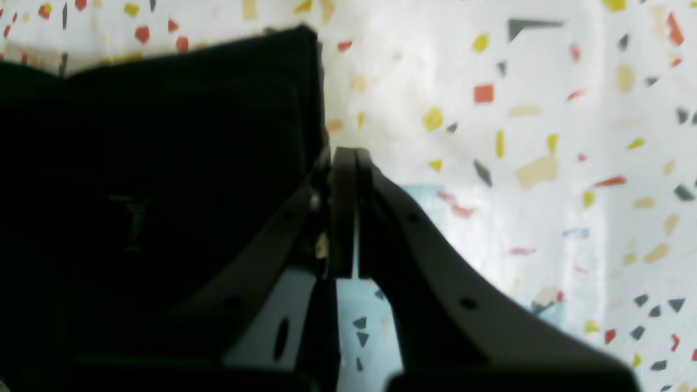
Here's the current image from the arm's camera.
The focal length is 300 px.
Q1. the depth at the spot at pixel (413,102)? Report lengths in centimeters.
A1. Somewhere near 14.5 centimeters.

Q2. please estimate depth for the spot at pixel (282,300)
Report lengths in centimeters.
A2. 6.7 centimeters, roughly.

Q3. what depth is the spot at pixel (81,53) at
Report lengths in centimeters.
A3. Approximately 17.1 centimeters.

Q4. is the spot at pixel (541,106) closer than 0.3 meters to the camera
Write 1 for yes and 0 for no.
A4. 1

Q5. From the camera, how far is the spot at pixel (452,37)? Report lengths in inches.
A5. Maybe 5.4 inches.

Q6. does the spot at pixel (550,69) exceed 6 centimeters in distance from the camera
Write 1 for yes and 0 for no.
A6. 1

